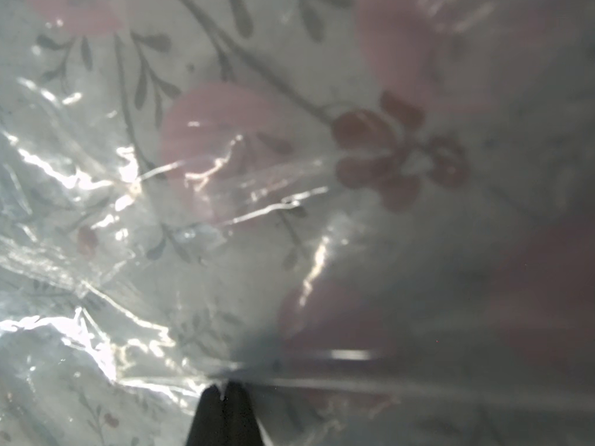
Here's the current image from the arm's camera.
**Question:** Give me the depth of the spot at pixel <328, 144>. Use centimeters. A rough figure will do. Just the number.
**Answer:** 7

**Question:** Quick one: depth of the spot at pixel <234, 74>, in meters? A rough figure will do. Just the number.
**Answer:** 0.07

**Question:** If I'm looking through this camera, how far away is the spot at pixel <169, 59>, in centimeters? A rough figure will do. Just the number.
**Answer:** 7

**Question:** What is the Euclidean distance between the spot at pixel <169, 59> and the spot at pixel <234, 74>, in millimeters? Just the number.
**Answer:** 14

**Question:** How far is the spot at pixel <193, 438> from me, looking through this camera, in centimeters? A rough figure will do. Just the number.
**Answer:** 8

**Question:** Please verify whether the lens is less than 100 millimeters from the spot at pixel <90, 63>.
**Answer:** Yes

